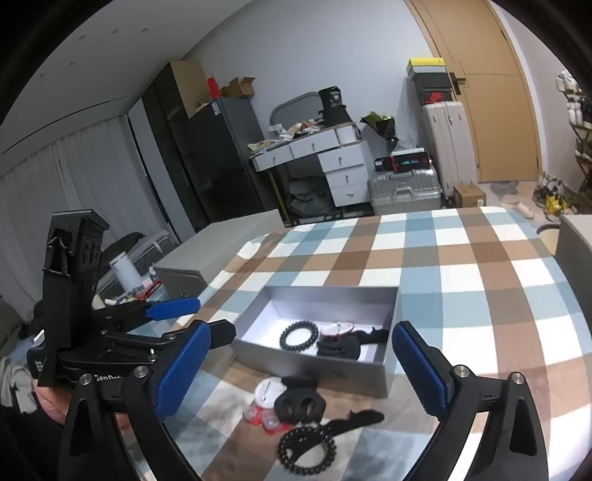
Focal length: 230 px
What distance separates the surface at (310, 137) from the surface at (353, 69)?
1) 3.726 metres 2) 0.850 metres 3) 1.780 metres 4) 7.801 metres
2
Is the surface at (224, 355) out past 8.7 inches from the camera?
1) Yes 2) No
1
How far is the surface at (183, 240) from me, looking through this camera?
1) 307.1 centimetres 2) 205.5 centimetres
1
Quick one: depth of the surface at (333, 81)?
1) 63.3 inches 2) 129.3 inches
1
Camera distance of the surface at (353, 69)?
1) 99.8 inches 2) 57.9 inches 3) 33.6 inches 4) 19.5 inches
2
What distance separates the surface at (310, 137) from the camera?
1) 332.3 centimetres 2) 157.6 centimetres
2
